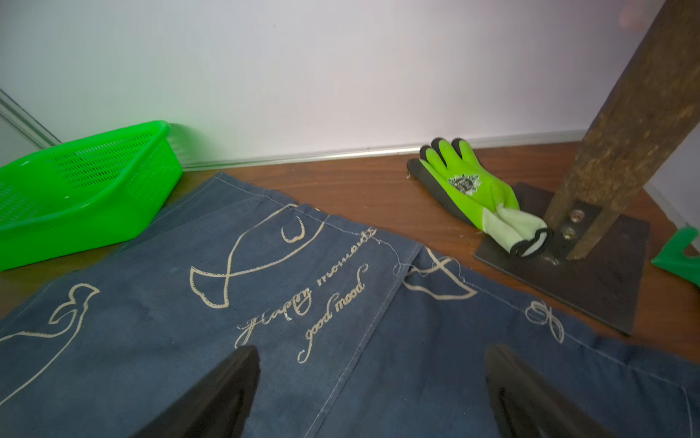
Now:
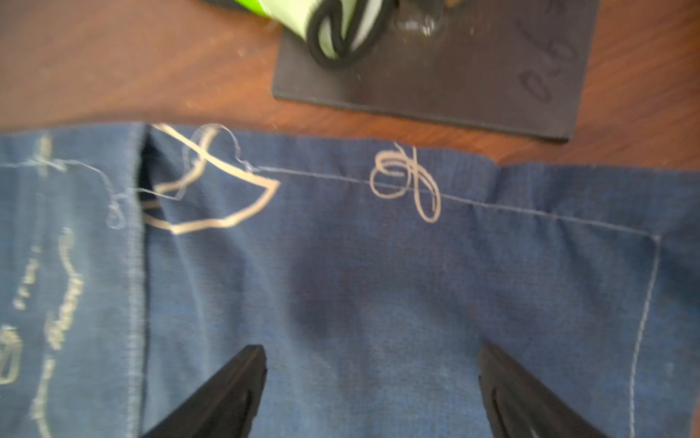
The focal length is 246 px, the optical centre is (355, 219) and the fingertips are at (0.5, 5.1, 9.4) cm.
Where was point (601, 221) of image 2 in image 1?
[655, 375]
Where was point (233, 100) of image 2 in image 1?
[452, 250]
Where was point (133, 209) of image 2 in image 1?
[404, 271]
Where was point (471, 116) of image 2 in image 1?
[576, 304]
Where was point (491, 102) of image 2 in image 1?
[587, 302]
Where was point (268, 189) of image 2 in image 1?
[470, 293]
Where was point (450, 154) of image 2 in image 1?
[570, 316]
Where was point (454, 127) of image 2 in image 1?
[566, 305]
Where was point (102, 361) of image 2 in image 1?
[353, 329]
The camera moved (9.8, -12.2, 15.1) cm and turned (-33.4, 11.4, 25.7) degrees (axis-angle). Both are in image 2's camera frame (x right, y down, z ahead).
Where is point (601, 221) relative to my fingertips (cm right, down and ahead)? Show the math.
Match in image 1: (655, 375)
Lens distortion: small, but non-square pixels can throw off triangulation
Depth by eye ≈ 9.7 cm
Right of the camera = (x - centre x) × depth / focal length = (601 - 355) × 9.7 / 246 = 9.7 cm
Down from the camera = (y - centre y) × depth / focal length = (221 - 219) × 9.7 / 246 = 0.1 cm
Offset = (right, down, depth) - fingertips = (9.7, 0.1, 9.7) - (0.5, 5.1, 9.4) = (9.2, -5.0, 0.3) cm
Between the fingers? no
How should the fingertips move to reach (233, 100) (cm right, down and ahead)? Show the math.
Match in image 1: (452, 250)
Lens distortion: small
Without the rotation = (452, 250) rotated by (33.4, -11.4, -25.7) degrees = (379, 64)
Shift in x = 379 - 233 = 146 px
Pixels from centre = 379 - 355 = 24 px
Depth = (focal length × move right - pixels from centre × move ahead) / shift = (246 × 9.8 - 24 × 15.1) / 146 = (2410.8 - 362.4) / 146 = 2048.4 / 146 = 14.0 cm
Right of the camera ≈ -7.0 cm
Down from the camera ≈ -6.3 cm
Offset = (right, down, depth) - fingertips = (-7.0, -6.3, 14.0) - (0.5, 5.1, 9.4) = (-7.5, -11.4, 4.6) cm
Between the fingers? no
